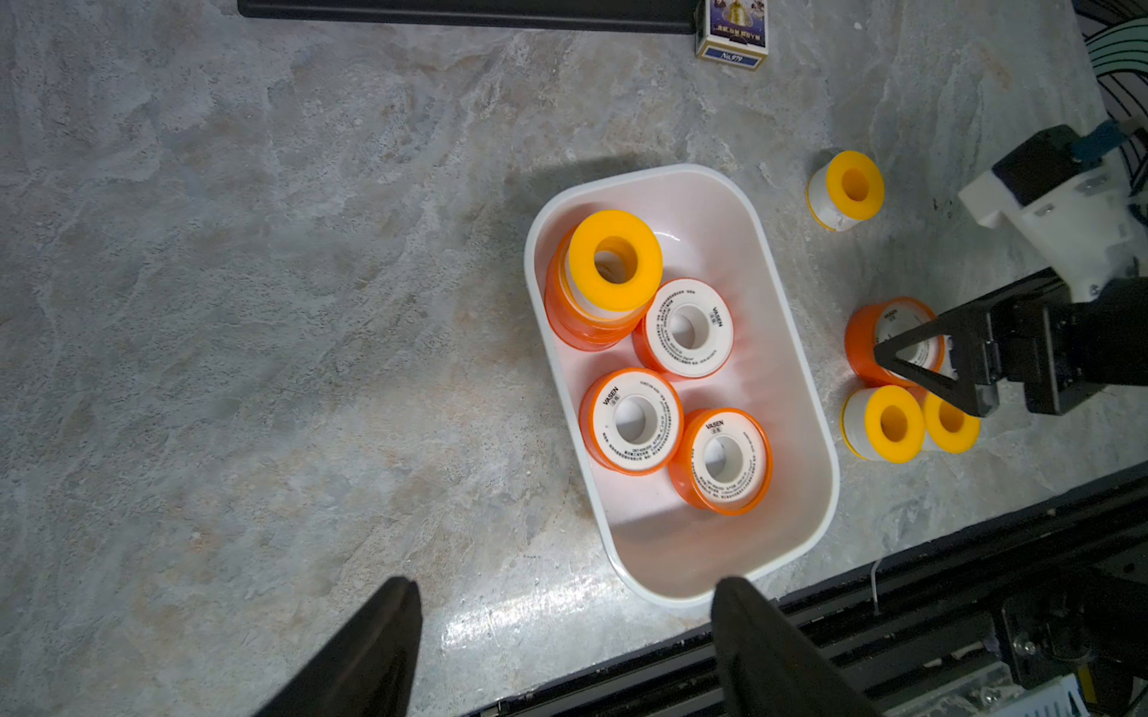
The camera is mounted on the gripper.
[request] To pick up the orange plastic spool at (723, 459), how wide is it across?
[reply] Approx. 7.1cm
